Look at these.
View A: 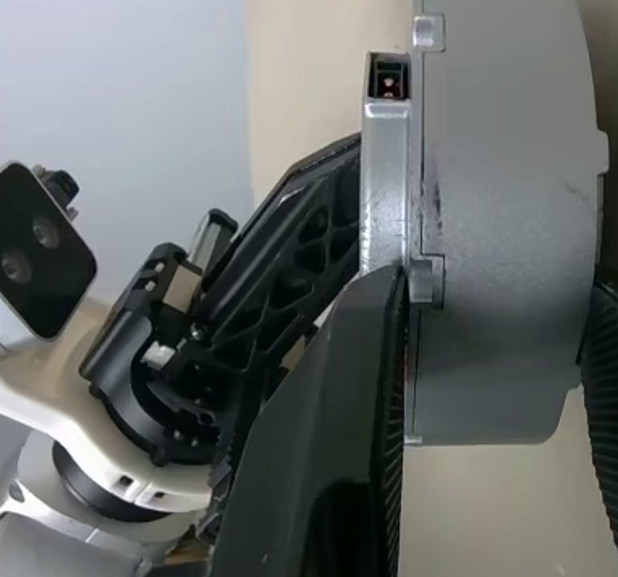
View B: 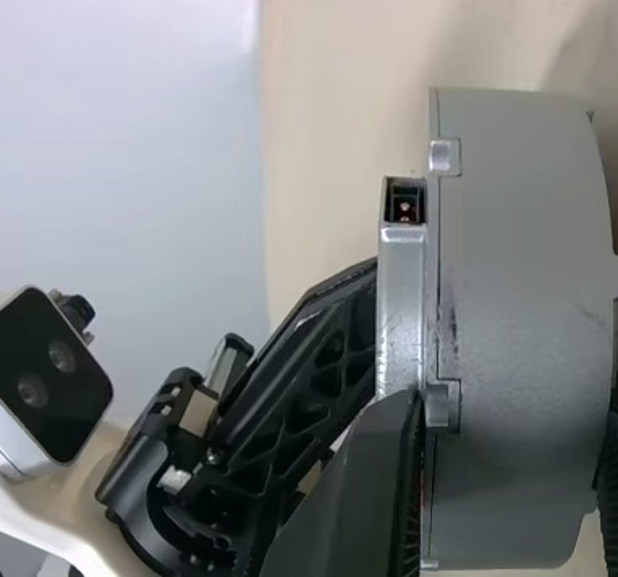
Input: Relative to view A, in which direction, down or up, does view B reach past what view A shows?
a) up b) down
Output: a
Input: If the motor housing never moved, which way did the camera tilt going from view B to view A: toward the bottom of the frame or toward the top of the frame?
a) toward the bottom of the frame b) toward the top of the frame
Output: a
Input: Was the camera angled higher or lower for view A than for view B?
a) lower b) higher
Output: a
